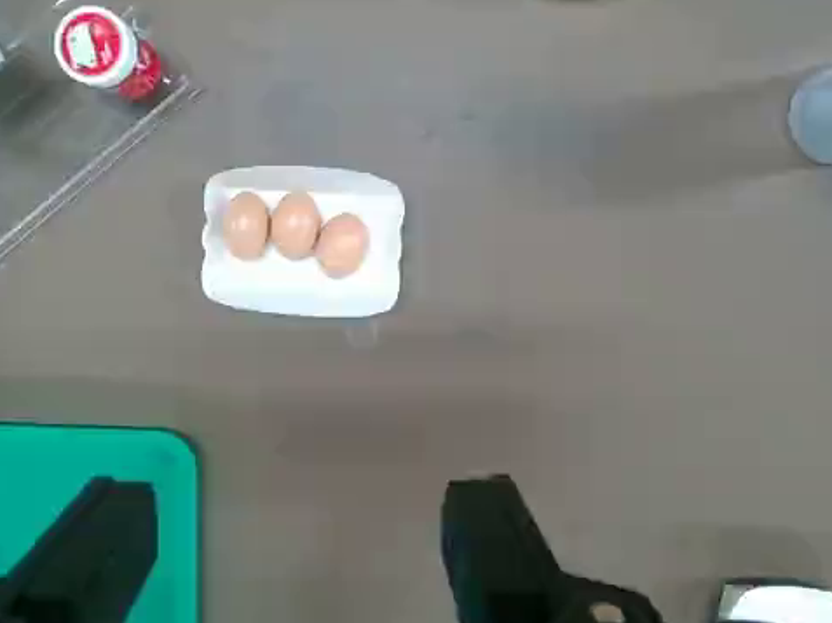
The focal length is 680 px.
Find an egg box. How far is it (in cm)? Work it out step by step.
Position in the image: (269, 283)
Endpoints: (202, 237), (399, 245)
Size in pixels = √((399 − 202)² + (245 − 237)²) = 197 px
Physical size ≈ 17.4 cm
Distance from the camera = focal length × physical size / size in pixels = 680 × 17.4 / 197 = 60.1 cm
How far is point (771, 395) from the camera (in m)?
0.626
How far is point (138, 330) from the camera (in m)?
0.620
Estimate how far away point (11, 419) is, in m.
0.631
